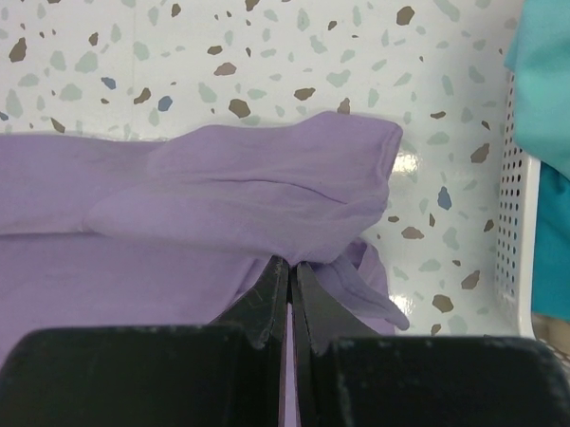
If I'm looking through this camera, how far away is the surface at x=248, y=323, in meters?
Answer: The camera is 0.081 meters from the surface at x=248, y=323.
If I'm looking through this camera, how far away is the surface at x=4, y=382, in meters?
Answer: The camera is 0.032 meters from the surface at x=4, y=382.
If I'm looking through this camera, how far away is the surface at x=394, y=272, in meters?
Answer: The camera is 0.350 meters from the surface at x=394, y=272.
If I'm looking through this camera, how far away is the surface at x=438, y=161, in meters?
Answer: The camera is 0.344 meters from the surface at x=438, y=161.
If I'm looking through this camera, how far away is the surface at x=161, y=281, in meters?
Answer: The camera is 0.360 meters from the surface at x=161, y=281.
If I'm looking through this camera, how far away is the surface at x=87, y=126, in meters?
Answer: The camera is 0.357 meters from the surface at x=87, y=126.
